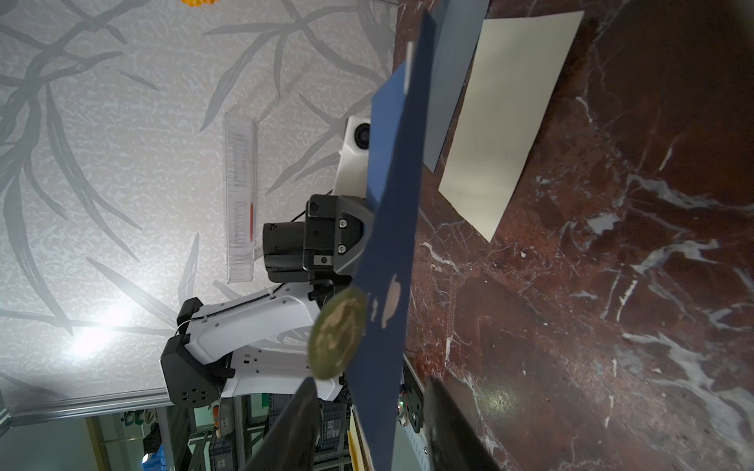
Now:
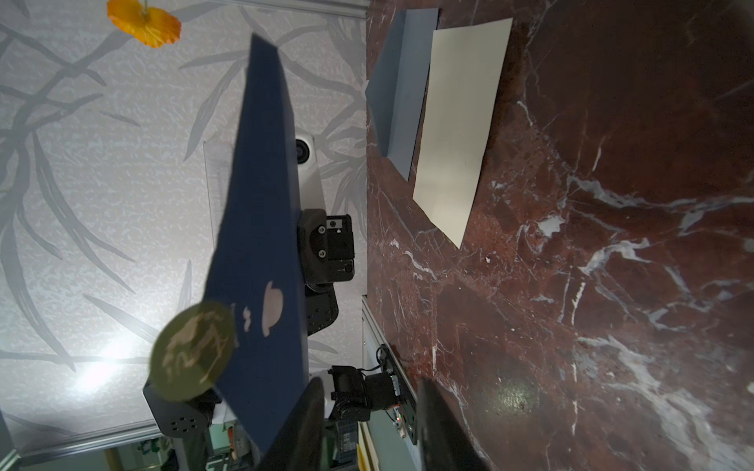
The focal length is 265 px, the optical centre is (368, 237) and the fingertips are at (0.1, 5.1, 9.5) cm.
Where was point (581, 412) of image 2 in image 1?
[617, 406]
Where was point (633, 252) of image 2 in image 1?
[698, 252]
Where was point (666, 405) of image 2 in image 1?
[719, 402]
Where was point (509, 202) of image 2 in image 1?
[556, 198]
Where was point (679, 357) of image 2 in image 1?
[739, 356]
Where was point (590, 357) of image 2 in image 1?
[634, 353]
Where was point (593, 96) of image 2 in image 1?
[671, 95]
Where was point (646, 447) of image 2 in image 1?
[690, 441]
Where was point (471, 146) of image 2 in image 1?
[516, 139]
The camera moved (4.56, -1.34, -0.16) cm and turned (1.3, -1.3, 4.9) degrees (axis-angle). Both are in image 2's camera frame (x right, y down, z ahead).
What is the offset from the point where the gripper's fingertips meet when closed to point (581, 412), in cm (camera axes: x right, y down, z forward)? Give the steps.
Same point in image 1: (617, 406)
Lens distortion: small
With the camera's turn undone = (617, 406) rotated by (-1.3, 1.3, -4.9) degrees = (647, 395)
Disparity in x = 647 - 581 = 66 px
Pixels from centre = 647 - 368 = 279 px
Depth = (focal length * move right - pixels from centre * move ahead) / disparity = (265 * 4.56 - 279 * (-0.16)) / 66 = (1208.4 - (-44.64)) / 66 = 1253.04 / 66 = 19.0 cm
Right of the camera: about 15.3 cm
Down from the camera: about 11.8 cm
From the fingertips = (right, down, depth) - fingertips = (15.3, 11.8, 19.0) - (0.1, 5.1, 9.5) = (15.2, 6.7, 9.5) cm
Would closing now pinch that exact spot? no
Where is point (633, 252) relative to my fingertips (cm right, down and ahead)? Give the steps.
Same point in image 1: (698, 252)
Lens distortion: small
With the camera's turn undone = (698, 252) rotated by (-1.3, 1.3, -4.9) degrees = (714, 229)
Disparity in x = 714 - 633 = 81 px
Pixels from centre = 714 - 368 = 346 px
Depth = (focal length * move right - pixels from centre * move ahead) / disparity = (265 * 4.56 - 346 * (-0.16)) / 81 = (1208.4 - (-55.36)) / 81 = 1263.76 / 81 = 15.6 cm
Right of the camera = (x - centre x) * depth / focal length = (633 - 368) * 15.6 / 265 = 15.6 cm
Down from the camera = (y - centre y) * depth / focal length = (252 - 237) * 15.6 / 265 = 0.9 cm
From the fingertips = (right, down, depth) - fingertips = (15.6, 0.9, 15.6) - (0.1, 5.1, 9.5) = (15.5, -4.2, 6.1) cm
Would closing now pinch that exact spot? no
